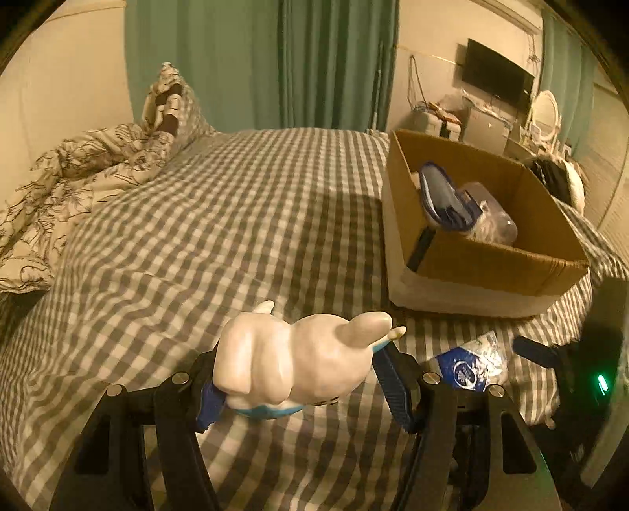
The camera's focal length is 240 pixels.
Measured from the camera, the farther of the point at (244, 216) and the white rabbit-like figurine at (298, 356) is the point at (244, 216).
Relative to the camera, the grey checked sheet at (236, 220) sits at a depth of 0.28 metres.
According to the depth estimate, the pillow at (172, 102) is 0.30 metres from the camera.
